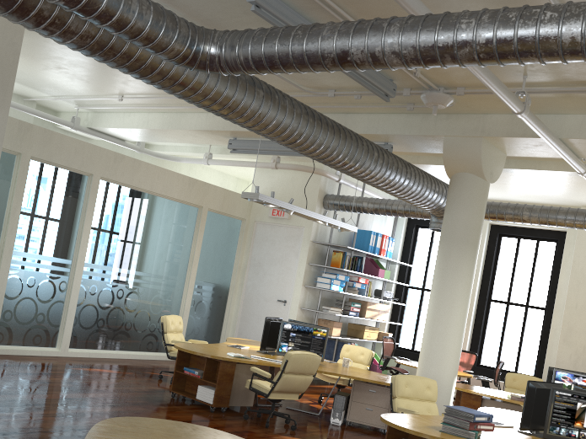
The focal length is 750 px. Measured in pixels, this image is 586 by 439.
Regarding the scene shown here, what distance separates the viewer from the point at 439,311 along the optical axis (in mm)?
10288

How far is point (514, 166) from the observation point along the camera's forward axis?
12593mm

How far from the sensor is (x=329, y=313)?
14.7 meters

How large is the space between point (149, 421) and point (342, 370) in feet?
21.1

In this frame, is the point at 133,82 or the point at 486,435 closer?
the point at 486,435

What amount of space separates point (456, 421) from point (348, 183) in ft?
28.9

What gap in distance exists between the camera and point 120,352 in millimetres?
12927

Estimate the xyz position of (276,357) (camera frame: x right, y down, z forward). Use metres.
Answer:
(-0.24, 2.02, 10.91)

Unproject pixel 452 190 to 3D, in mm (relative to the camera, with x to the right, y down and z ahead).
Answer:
(2120, -380, 10532)

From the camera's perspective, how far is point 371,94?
9.88 m

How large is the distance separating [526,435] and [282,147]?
612cm

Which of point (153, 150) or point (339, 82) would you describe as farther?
point (153, 150)

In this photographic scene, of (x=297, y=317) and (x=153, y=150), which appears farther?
(x=153, y=150)

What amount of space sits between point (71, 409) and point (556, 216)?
316 inches

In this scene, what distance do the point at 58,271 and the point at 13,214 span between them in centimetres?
136

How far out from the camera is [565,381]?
11890 mm

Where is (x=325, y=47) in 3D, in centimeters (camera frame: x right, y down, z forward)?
(21, -121, 542)

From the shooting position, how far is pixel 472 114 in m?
10.2

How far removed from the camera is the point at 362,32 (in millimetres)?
5274

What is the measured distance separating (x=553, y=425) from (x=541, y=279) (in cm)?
1588

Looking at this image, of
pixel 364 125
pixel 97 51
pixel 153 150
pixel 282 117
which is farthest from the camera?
pixel 153 150

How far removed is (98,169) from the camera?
39.6ft

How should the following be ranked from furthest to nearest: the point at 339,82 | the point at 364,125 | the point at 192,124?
the point at 192,124 > the point at 364,125 > the point at 339,82
